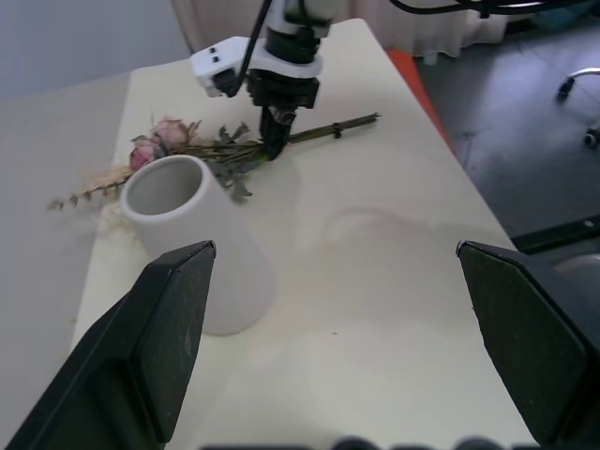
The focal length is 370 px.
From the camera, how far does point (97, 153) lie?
504mm

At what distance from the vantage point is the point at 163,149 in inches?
15.15

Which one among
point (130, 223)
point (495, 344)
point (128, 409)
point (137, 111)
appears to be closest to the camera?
point (128, 409)

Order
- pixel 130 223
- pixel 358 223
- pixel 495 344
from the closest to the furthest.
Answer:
pixel 495 344 → pixel 130 223 → pixel 358 223

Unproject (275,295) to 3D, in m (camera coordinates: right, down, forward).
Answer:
(-0.023, 0.060, 0.325)

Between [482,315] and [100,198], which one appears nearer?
[482,315]

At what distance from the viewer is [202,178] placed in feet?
0.780

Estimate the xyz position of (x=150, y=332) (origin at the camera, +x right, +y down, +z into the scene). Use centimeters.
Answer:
(-2.6, 1.8, 6.3)

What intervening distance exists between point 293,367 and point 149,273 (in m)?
0.232

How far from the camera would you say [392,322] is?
291mm

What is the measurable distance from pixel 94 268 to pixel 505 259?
1.309ft

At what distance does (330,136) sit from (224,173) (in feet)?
0.444

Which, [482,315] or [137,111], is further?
[137,111]

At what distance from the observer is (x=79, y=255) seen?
0.396 metres

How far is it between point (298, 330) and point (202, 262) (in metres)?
0.223

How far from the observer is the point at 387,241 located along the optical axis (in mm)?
341

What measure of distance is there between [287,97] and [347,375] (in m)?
0.265

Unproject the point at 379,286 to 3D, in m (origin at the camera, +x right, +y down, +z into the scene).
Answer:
(0.066, 0.050, 0.313)

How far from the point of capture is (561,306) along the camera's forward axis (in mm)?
65

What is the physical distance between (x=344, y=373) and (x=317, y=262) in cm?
10.2

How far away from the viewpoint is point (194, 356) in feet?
0.274

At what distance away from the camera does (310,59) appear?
35.2 centimetres

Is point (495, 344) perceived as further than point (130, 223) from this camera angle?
No
